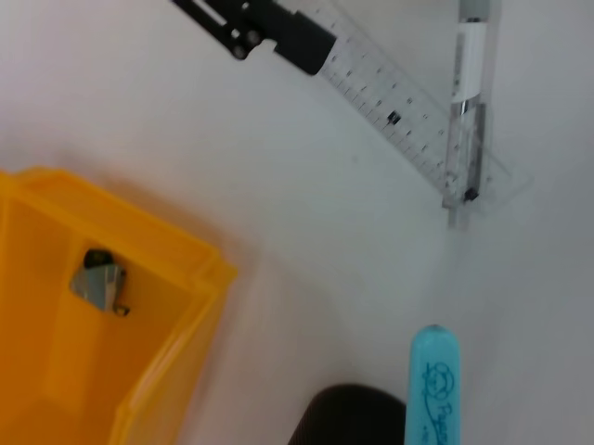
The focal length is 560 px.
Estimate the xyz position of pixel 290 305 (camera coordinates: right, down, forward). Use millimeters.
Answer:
(0, 48, 335)

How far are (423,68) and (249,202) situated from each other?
0.392 ft

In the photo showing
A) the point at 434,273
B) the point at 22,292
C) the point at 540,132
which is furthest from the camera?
the point at 22,292

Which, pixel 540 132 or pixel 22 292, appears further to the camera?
pixel 22 292

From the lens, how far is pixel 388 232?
0.972ft

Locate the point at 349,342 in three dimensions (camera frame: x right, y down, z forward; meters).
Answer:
(0.034, 0.069, 0.329)

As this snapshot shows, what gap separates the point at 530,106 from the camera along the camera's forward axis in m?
0.251

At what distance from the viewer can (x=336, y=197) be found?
30.0cm

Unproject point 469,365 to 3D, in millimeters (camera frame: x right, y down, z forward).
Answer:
(96, 76, 307)

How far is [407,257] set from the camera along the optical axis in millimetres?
297

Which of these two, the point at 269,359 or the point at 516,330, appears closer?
the point at 516,330

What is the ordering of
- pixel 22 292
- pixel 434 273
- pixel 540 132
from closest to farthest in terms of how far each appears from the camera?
pixel 540 132 → pixel 434 273 → pixel 22 292

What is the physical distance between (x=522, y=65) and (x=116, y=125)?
22.1cm

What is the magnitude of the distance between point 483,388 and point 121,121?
0.253 metres

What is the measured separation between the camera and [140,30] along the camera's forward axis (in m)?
0.307

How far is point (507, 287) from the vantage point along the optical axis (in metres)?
0.284

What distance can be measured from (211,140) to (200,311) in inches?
3.97

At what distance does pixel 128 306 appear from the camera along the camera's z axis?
376 mm

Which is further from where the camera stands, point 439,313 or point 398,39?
point 439,313

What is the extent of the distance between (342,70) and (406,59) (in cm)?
3.1

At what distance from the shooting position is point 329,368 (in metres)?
0.341

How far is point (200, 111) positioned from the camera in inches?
12.27

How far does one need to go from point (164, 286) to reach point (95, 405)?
0.423 feet
